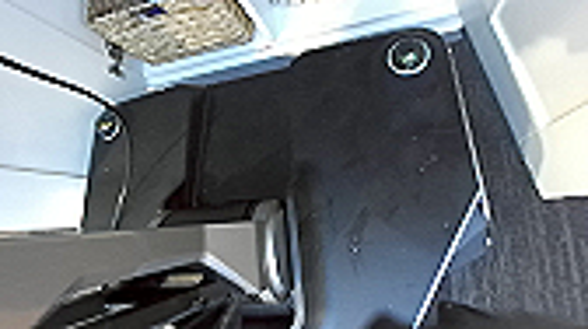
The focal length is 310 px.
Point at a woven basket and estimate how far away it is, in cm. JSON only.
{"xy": [166, 29], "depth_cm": 67.0}
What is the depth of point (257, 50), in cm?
74.4
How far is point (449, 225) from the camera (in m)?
0.365
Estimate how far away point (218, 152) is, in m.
0.537
